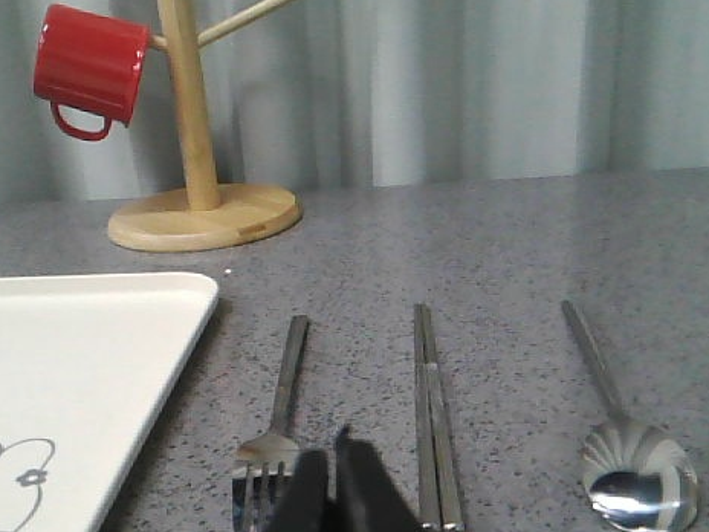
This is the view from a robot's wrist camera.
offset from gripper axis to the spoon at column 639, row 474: 10.2 centimetres right; 7.5 centimetres down.
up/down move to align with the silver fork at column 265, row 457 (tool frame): 8.3 centimetres down.
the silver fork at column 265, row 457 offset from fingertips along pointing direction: 14.1 centimetres.
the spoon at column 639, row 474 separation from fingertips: 17.5 centimetres.
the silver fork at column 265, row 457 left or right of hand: Left.
